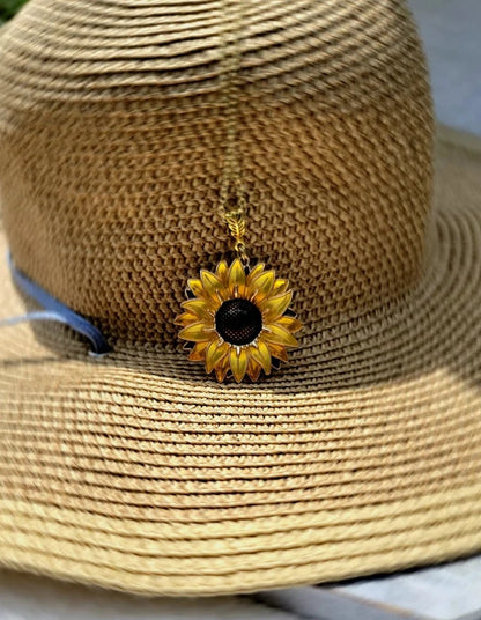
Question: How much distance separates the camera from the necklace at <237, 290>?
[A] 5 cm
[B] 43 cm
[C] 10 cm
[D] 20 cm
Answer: B

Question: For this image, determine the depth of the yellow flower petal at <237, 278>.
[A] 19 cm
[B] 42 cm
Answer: B

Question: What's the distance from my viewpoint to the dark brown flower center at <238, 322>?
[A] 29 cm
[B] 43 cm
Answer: B

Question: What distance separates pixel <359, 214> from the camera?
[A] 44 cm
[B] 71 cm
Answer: A

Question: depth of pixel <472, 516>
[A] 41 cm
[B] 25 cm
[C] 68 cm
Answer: A

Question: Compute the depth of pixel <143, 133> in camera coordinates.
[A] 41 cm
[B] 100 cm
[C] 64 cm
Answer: A

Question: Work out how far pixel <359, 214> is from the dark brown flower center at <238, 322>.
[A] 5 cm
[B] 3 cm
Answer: A

